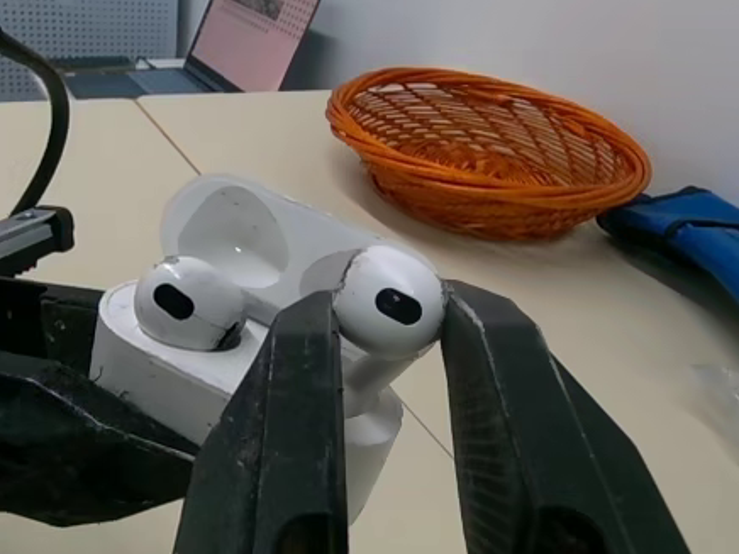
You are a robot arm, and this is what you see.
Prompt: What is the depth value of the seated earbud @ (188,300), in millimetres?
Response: 115 mm.

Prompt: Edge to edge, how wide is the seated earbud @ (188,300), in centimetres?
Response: 1.9 cm.

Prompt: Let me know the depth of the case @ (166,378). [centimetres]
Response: 11.1 cm.

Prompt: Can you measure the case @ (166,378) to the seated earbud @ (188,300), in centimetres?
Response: 1.4 cm.

